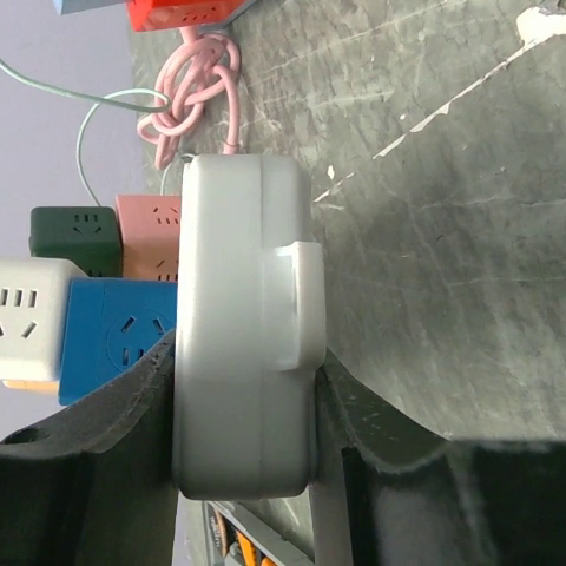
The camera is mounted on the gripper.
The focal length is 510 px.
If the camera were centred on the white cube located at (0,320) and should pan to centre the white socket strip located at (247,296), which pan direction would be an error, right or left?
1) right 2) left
2
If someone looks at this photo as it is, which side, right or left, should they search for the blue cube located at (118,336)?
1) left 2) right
1
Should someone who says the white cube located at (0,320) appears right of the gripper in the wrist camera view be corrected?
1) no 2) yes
2
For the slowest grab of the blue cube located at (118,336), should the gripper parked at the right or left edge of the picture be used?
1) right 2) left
1
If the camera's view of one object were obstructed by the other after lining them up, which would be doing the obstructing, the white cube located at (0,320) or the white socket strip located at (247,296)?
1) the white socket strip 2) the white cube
1
